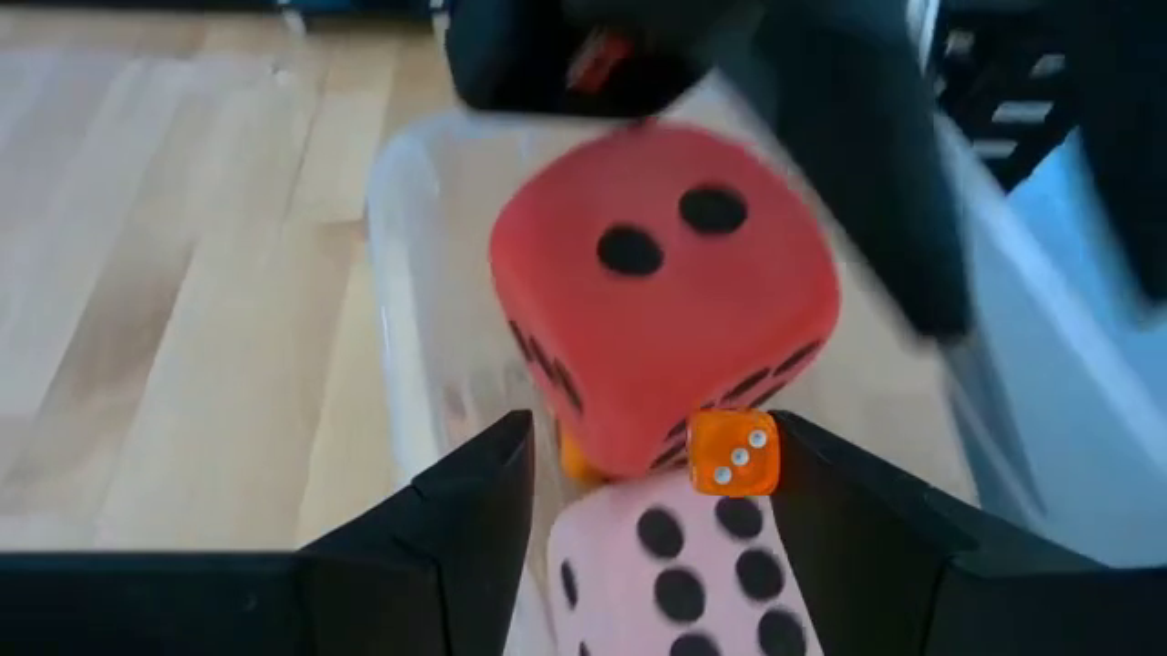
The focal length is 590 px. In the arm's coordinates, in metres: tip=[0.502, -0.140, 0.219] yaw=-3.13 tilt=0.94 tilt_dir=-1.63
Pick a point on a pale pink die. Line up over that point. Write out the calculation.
Pale pink die: at (673, 569)
Spot straight below the gripper: (591, 567)
Offset right in the image ≈ 0.025 m
Offset up in the image ≈ -0.002 m
Image right, in the arm's axes = (cos(yaw), sin(yaw)) = (cos(-3.13), sin(-3.13)) = (-1.000, -0.012)
Image up, in the arm's axes = (-sin(yaw), cos(yaw)) = (0.012, -1.000)
Move = offset right · image right + offset up · image up = 0.025 · (-1.000, -0.012) + (-0.002) · (0.012, -1.000) = (-0.025, 0.002) m
New position = tip + move = (0.502, -0.140) + (-0.025, 0.002) = (0.477, -0.138) m
Distance to move = √((-0.025)² + 0.002²) = 0.025 m
Lined up before moving (within 0.02 m)? 0.025 ≥ 0.02, so no
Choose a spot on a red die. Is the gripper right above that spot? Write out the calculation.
Red die: at (660, 290)
Spot straight below the gripper: (591, 567)
Offset right in the image ≈ 0.010 m
Offset up in the image ≈ 0.047 m
Image right, in the arm's axes = (cos(yaw), sin(yaw)) = (cos(-3.13), sin(-3.13)) = (-1.000, -0.012)
Image up, in the arm's axes = (-sin(yaw), cos(yaw)) = (0.012, -1.000)
Move = offset right · image right + offset up · image up = 0.010 · (-1.000, -0.012) + 0.047 · (0.012, -1.000) = (-0.009, -0.047) m
New position = tip + move = (0.502, -0.140) + (-0.009, -0.047) = (0.493, -0.187) m
Distance to move = √((-0.009)² + (-0.047)²) = 0.048 m
Lined up (within 0.02 m)? 0.048 ≥ 0.02, so no
